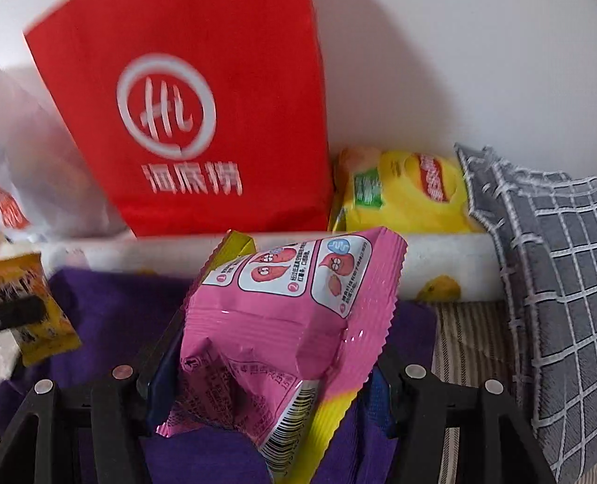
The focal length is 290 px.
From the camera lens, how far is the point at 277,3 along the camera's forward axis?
0.373 ft

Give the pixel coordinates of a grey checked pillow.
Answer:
[563, 282]

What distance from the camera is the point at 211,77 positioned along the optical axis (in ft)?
0.510

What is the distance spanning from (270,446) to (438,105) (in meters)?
0.318

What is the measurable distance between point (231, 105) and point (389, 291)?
15.7 centimetres

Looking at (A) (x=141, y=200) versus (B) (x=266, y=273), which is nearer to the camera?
(B) (x=266, y=273)

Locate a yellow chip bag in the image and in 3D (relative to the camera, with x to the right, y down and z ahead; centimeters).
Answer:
[404, 193], at (10.0, -4.5, 25.4)

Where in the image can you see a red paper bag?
[189,104]

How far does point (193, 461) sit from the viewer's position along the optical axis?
0.485 feet

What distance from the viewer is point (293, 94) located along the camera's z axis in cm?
15.9

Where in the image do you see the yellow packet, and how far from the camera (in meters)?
(54,331), 0.144 meters

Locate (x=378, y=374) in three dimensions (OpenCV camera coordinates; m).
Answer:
(0.023, 0.037, 0.073)

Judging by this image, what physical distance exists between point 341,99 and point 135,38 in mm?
203

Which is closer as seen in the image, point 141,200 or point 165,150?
point 165,150

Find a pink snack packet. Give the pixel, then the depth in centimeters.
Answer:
[287,328], 6.6 centimeters

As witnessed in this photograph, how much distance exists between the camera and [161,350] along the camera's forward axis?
74 millimetres

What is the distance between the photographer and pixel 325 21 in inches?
8.13

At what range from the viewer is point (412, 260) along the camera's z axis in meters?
0.208

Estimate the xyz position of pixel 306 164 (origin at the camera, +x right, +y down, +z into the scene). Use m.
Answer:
(0.007, -0.055, 0.200)

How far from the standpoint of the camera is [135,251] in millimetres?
232

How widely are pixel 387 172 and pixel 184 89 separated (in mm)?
197

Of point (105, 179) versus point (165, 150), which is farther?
point (105, 179)
